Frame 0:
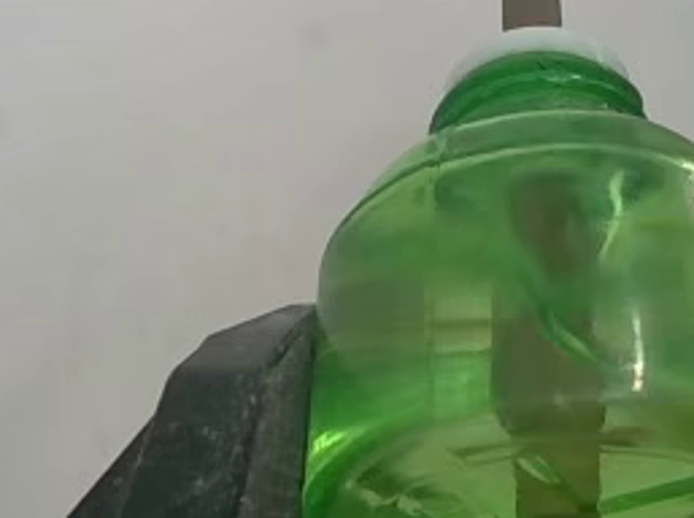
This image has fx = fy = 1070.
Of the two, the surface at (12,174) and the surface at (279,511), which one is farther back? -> The surface at (12,174).
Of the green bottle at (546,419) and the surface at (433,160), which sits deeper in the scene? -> The surface at (433,160).
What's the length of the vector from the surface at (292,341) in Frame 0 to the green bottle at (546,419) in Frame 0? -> About 2.7 cm.
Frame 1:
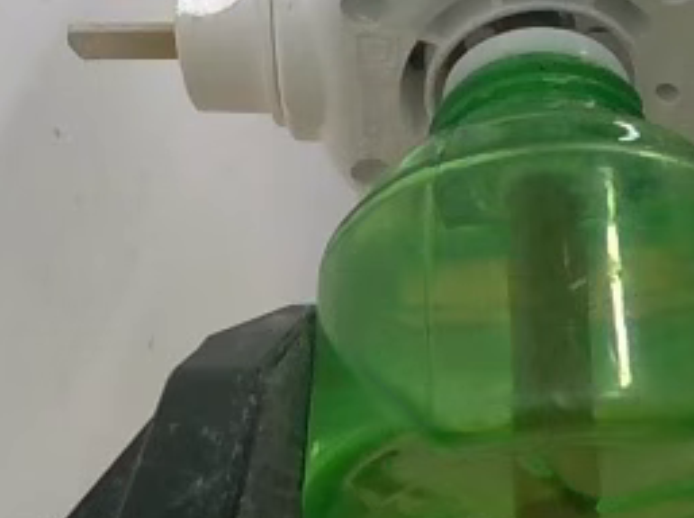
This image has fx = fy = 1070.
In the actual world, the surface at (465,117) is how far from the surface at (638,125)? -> About 1.5 cm.
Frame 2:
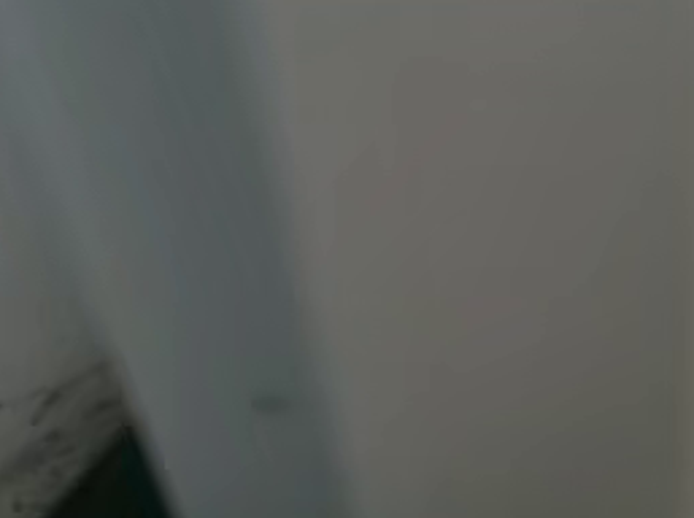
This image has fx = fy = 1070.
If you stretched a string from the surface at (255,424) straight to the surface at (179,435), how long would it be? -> About 0.5 cm.
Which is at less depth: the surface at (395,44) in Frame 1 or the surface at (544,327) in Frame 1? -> The surface at (544,327) in Frame 1.
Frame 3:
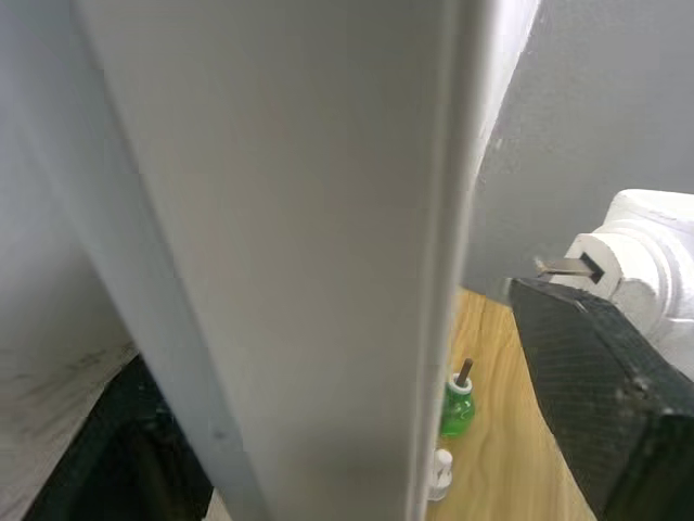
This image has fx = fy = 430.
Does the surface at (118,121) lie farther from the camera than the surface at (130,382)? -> No.
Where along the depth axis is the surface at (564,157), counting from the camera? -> About 60.4 cm.
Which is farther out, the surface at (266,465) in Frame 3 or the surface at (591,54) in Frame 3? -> The surface at (591,54) in Frame 3.
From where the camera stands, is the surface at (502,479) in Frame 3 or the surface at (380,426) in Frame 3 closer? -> The surface at (380,426) in Frame 3.
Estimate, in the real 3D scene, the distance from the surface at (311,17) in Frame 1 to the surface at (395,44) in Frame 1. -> About 0.9 cm.
